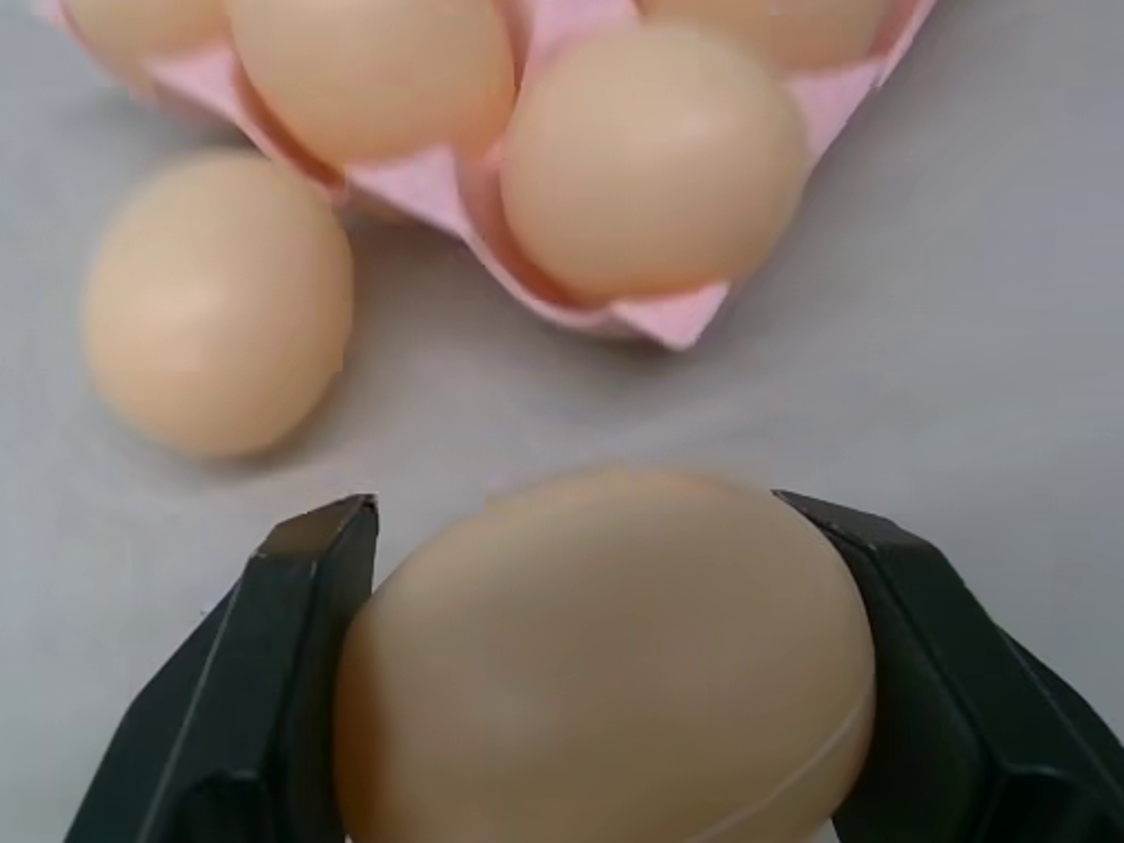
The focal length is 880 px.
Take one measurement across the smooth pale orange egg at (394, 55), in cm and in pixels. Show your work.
Physical size ≈ 4.1 cm
Edges: (241, 55), (513, 55)
Size in the image = 513 - 241 = 272 px
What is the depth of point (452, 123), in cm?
12.9
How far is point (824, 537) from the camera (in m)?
0.083
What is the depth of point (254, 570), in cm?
7.9
